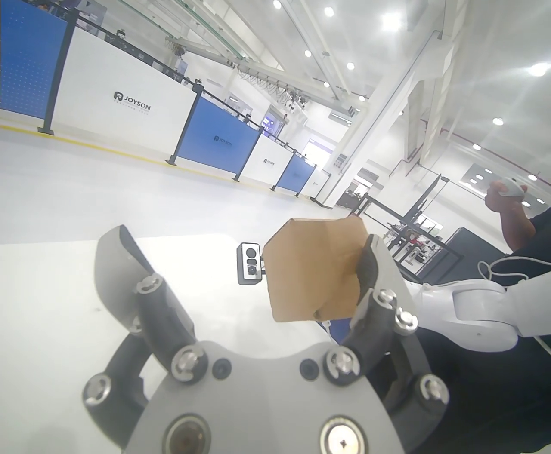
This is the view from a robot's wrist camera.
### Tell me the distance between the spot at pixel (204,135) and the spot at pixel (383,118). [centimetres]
433 cm

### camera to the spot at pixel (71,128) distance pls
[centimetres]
222 cm

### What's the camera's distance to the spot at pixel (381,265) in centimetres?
10 cm

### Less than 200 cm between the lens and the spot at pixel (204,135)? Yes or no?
no

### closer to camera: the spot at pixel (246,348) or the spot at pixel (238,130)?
the spot at pixel (246,348)

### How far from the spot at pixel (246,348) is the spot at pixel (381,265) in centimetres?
41 cm

